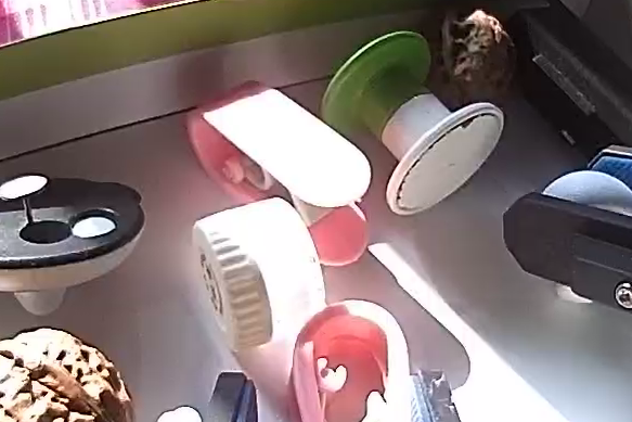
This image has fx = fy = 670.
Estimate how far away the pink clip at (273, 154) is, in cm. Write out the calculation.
Real size ~ 4.4 cm
Opposite edges: (207, 104), (365, 224)
Size in the image = sqrt((365 - 207)**2 + (224 - 104)**2) = 198 px
Distance from the camera = focal length * real size / size in the image = 670 * 4.4 / 198 = 14.9 cm
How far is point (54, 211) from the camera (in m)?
0.13
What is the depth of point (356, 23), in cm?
17.3
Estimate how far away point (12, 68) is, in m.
0.14
